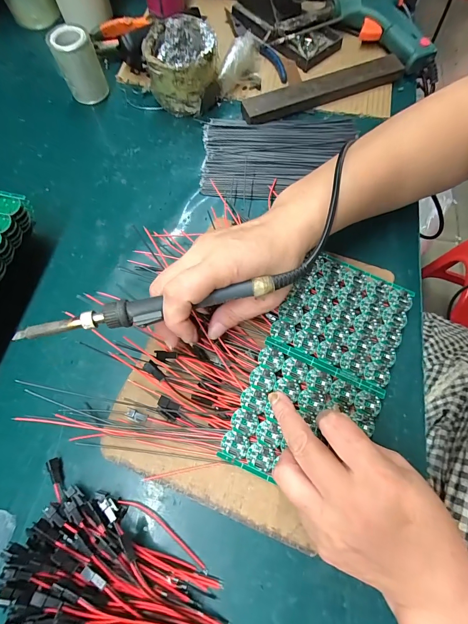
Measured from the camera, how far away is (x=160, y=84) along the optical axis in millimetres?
376

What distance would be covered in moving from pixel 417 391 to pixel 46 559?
0.312 meters

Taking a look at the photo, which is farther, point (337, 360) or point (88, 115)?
point (88, 115)

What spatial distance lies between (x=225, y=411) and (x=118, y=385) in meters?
0.102

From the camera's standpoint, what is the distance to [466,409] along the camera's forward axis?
0.950ft

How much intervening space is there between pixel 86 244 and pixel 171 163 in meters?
0.141

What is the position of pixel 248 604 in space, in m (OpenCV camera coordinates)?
(0.010, 0.210, 0.224)

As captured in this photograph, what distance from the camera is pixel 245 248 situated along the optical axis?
0.701 ft

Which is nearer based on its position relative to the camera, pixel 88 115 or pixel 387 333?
pixel 387 333

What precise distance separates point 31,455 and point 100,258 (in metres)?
0.191

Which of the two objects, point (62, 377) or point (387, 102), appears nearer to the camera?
point (62, 377)

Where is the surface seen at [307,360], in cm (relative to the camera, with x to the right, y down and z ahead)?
(6.3, 4.2, 26.7)

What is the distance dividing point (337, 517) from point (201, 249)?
0.191 m

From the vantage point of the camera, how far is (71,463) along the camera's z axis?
26.0cm

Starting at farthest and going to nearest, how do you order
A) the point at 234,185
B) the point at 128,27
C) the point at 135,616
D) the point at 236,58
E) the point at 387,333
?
the point at 128,27 → the point at 236,58 → the point at 234,185 → the point at 387,333 → the point at 135,616

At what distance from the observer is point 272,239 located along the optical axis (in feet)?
0.750

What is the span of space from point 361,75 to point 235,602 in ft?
1.819

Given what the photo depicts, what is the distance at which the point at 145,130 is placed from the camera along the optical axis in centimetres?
39.4

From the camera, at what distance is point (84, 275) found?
32.3cm

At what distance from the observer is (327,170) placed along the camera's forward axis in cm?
26.0

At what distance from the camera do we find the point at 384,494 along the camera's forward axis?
17.6 centimetres

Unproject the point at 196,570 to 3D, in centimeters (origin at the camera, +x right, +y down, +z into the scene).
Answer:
(-2.8, 19.2, 23.1)

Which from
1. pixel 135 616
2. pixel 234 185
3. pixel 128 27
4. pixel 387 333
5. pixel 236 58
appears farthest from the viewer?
pixel 128 27
